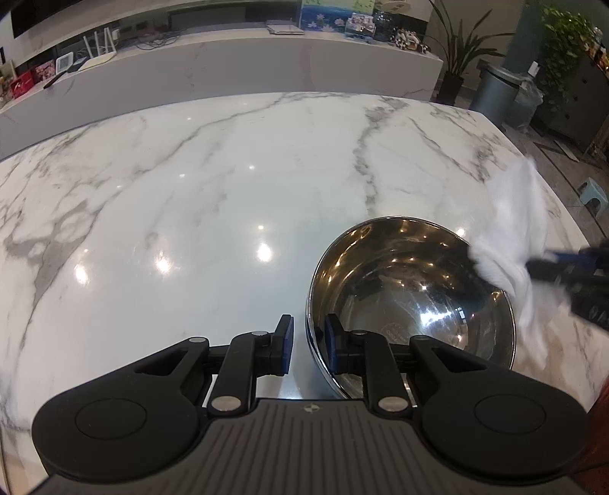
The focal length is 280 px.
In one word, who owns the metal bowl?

Unknown

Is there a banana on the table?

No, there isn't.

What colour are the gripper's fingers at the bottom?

Black

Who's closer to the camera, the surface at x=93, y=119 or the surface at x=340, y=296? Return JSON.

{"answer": "surface at x=340, y=296"}

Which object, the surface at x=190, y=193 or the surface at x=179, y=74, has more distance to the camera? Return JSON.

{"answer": "surface at x=179, y=74"}

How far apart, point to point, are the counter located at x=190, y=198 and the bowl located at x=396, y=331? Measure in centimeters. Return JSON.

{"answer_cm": 21.8}

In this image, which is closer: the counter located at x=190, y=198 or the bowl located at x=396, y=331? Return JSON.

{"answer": "bowl"}

